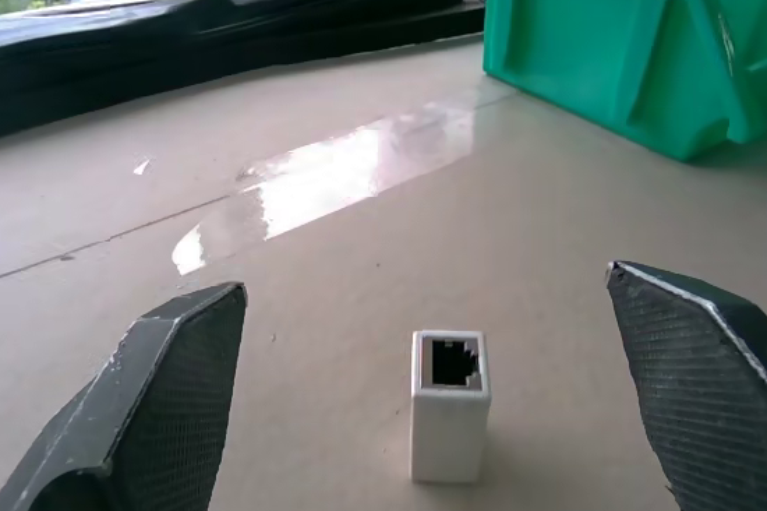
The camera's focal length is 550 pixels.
Would you mind estimating how wide the white coupler is? Reply in plain English. Width-wise, the white coupler comes in at 0.017 m.
the depth at the white coupler? Reply in plain English. The camera depth at the white coupler is 0.119 m.
